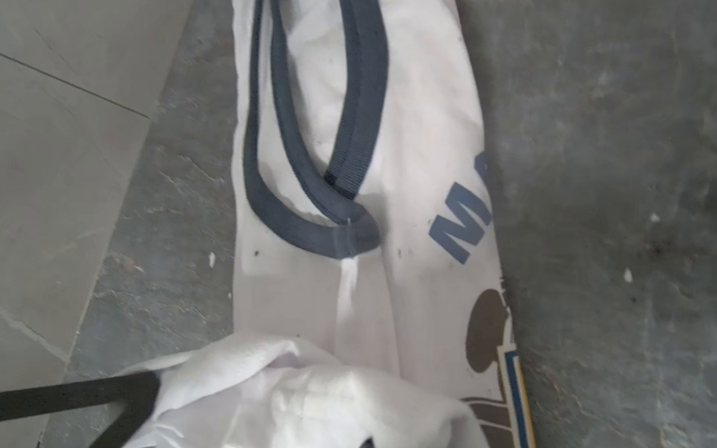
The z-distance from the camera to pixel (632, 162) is 14.9 cm.
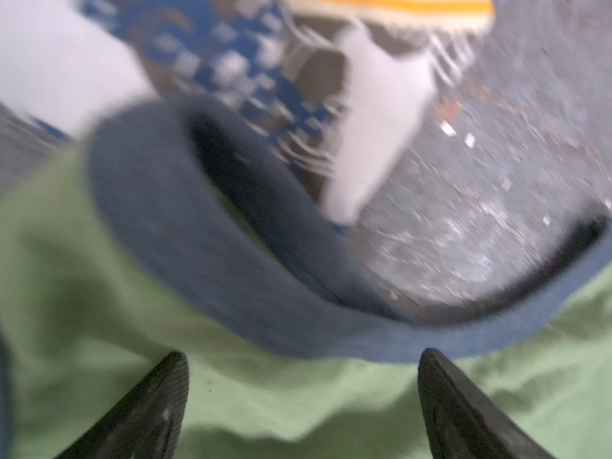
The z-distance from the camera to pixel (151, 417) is 7.8 cm.
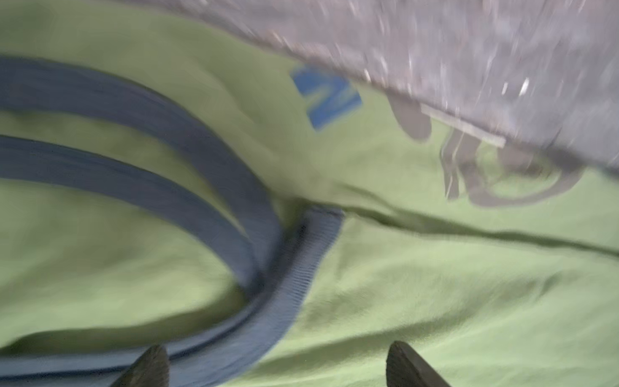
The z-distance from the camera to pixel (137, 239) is 11.2 cm.
